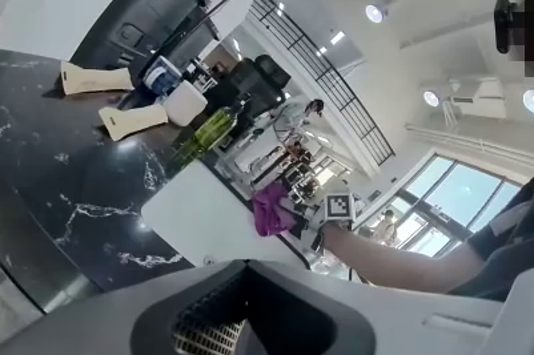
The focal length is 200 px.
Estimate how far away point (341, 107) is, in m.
5.452
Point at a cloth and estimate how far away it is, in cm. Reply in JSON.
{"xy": [270, 210], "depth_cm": 51.9}
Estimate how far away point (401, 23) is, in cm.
367.7
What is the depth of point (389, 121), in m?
5.357
